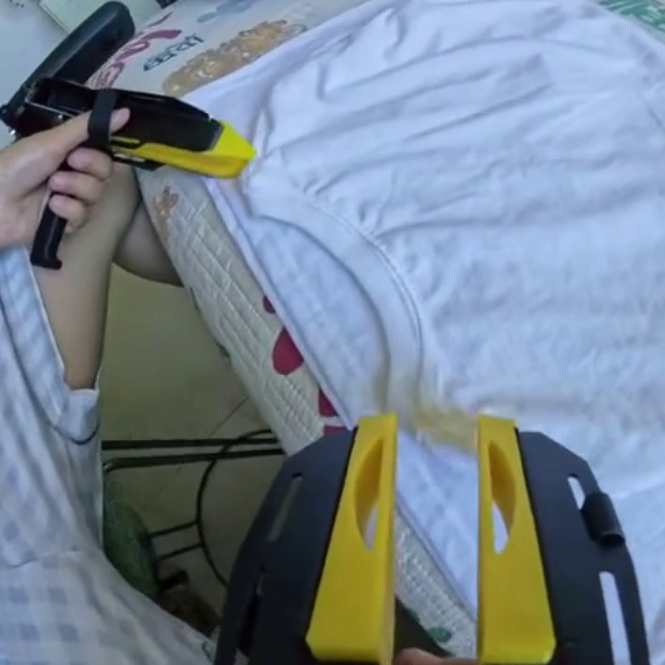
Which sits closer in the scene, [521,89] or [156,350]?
[521,89]

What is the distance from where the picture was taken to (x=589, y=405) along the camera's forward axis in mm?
154

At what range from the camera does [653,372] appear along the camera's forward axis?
0.480 feet

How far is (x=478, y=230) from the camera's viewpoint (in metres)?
0.206

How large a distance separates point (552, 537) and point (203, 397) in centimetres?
89.0

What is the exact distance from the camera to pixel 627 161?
0.189 meters

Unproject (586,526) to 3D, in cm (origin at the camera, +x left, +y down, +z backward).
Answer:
(-5.3, 4.0, -6.1)

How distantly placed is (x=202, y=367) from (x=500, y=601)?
921 mm

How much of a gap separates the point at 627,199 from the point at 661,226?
0.026 metres

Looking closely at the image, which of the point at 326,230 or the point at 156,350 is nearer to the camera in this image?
the point at 326,230

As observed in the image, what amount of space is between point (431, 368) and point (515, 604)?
5.72 inches

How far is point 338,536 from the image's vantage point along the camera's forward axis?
0.074 meters

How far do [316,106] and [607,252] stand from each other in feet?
0.782

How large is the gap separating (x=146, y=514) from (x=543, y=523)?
98.1cm

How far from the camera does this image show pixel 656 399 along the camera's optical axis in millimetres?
141

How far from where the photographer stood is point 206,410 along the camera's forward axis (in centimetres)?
86.0

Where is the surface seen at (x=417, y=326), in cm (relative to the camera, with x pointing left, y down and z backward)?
(-4.4, -0.4, -20.1)

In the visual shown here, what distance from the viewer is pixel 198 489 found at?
31.10 inches

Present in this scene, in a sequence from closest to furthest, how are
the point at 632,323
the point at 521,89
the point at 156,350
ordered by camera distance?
the point at 632,323, the point at 521,89, the point at 156,350

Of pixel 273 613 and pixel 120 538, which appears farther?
pixel 120 538

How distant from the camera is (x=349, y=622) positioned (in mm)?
54

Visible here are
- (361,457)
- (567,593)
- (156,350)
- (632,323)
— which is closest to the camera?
(567,593)

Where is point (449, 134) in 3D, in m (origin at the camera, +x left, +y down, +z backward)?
(-0.069, -0.135, -0.238)
